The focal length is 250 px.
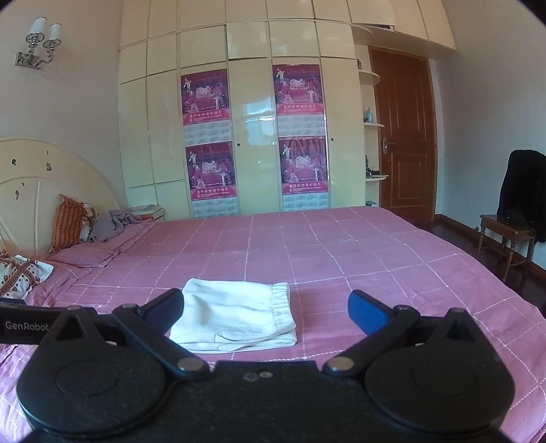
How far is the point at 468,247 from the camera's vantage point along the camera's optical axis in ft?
5.802

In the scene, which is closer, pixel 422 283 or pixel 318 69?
pixel 422 283

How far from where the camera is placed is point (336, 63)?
5.458 feet

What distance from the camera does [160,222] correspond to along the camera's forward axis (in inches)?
59.89

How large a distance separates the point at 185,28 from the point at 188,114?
804 mm

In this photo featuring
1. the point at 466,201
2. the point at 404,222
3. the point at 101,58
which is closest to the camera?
the point at 404,222

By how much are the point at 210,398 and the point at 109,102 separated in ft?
7.272

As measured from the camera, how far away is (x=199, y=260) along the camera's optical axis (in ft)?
3.012

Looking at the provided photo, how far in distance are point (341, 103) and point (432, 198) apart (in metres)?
1.605

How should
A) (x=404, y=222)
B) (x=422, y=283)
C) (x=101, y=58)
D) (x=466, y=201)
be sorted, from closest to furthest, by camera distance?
1. (x=422, y=283)
2. (x=404, y=222)
3. (x=101, y=58)
4. (x=466, y=201)

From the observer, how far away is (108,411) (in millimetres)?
35

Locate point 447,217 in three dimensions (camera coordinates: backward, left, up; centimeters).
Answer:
(-236.1, -206.2, 16.5)

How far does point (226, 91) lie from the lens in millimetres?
1717

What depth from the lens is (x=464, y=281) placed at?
575 mm

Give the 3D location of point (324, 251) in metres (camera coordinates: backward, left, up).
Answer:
(-0.901, -0.206, -0.072)

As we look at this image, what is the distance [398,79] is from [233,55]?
5.619ft

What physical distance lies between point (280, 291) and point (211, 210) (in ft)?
4.998

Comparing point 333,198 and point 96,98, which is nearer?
point 96,98

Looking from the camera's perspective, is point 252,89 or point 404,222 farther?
point 252,89

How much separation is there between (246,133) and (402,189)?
1.739 metres

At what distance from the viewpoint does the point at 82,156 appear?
4.186 ft

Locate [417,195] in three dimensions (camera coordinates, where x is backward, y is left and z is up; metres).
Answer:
(-2.446, -1.670, 0.406)

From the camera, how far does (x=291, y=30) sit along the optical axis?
5.135ft
